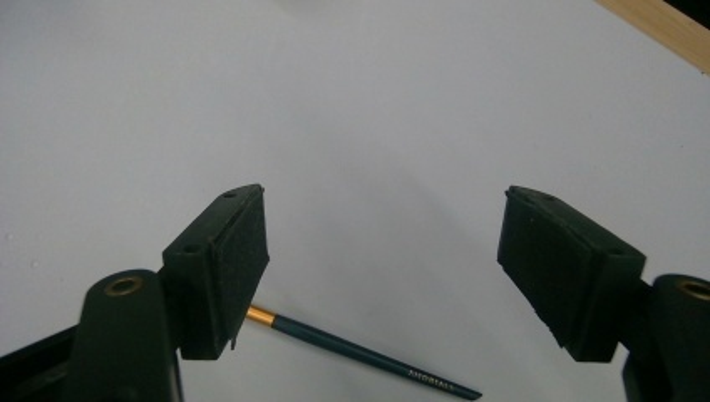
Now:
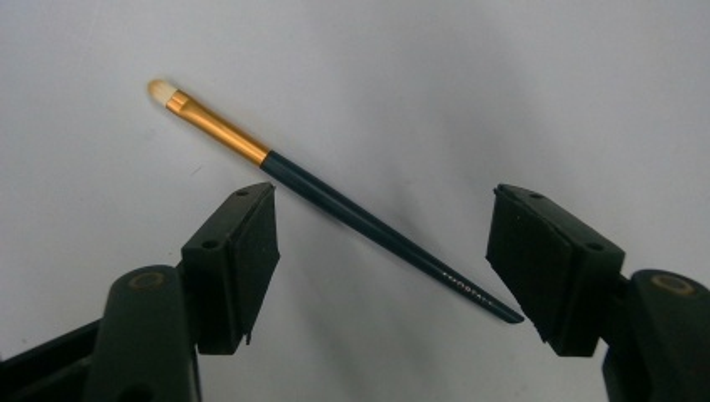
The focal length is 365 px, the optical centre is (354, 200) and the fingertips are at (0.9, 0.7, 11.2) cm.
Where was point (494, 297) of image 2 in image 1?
[456, 383]
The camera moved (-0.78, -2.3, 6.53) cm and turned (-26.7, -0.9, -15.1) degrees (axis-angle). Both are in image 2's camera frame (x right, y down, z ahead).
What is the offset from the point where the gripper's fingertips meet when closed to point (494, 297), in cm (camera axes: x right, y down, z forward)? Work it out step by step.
In image 1: (456, 383)
Lens distortion: small
Without the rotation = (456, 383) rotated by (26.7, 0.9, 15.1) degrees = (425, 220)
Disparity in y = 220 - 297 = -77 px
Pixels from centre = 220 - 200 = 20 px
Depth = (focal length * move down - pixels from centre * move ahead) / disparity = (365 * (-2.3) - 20 * 6.53) / (-77) = (-839.5 - 130.6) / (-77) = -970.1 / (-77) = 12.6 cm
Right of the camera = (x - centre x) * depth / focal length = (494 - 354) * 12.6 / 365 = 4.8 cm
Down from the camera = (y - centre y) * depth / focal length = (297 - 200) * 12.6 / 365 = 3.3 cm
From the fingertips = (right, down, depth) - fingertips = (4.8, 3.3, 12.6) - (0.9, 0.7, 11.2) = (3.9, 2.6, 1.4) cm
If I closed now, would that point be between the fingertips? no
